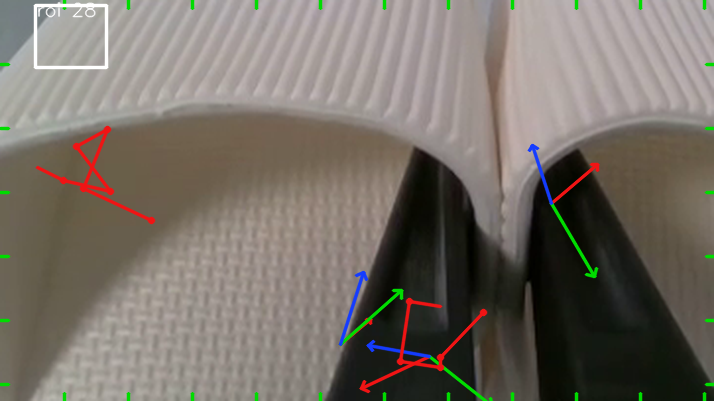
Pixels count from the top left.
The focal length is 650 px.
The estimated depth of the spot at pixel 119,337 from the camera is 194 mm.
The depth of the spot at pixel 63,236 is 202 mm.
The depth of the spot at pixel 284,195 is 207 mm.
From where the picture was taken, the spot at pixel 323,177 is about 208 mm away.
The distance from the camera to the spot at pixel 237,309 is 189 mm.
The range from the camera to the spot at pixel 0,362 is 186 mm.
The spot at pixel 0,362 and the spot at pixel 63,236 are 37 mm apart.
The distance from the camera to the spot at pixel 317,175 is 208 mm.
